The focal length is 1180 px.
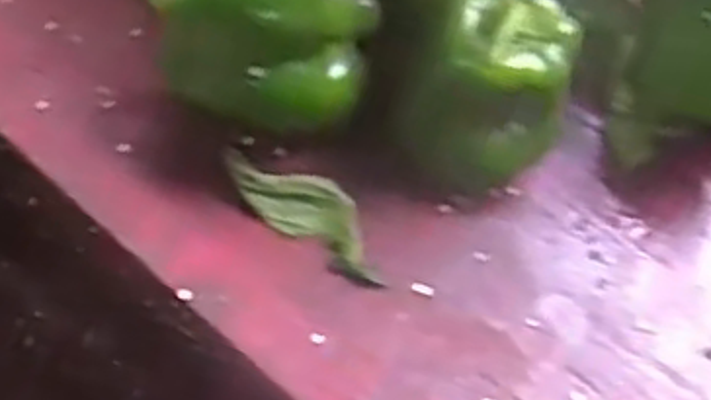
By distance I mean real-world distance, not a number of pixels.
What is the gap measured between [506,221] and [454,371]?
80mm

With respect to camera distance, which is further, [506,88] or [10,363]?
[10,363]

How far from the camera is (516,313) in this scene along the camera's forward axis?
20.01 inches

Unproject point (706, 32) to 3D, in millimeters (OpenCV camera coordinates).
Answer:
(147, -70, 520)

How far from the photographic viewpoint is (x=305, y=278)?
50.7 cm

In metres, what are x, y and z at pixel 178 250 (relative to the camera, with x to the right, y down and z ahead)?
(-0.076, 0.022, 0.502)

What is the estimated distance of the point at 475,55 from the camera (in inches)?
19.70

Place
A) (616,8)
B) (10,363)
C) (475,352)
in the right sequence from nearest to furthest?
(475,352), (616,8), (10,363)

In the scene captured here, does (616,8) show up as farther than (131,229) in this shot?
Yes

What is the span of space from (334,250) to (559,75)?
0.121m

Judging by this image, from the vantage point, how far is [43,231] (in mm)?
900

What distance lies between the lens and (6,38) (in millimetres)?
569

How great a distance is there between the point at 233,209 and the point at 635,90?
0.190 metres

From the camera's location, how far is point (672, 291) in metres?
0.520

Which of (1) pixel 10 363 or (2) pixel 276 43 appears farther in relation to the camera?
(1) pixel 10 363

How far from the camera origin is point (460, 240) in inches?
20.78

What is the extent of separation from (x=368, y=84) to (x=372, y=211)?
6.0 cm

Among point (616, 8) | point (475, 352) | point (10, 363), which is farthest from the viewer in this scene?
point (10, 363)

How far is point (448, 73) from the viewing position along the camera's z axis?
50.4 centimetres

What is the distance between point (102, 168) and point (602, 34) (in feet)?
0.821

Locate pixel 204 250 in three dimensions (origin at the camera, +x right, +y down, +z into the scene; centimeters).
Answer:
(-6.6, 2.2, 50.5)

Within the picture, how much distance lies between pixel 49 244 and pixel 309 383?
0.473m

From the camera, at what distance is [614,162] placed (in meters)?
0.555
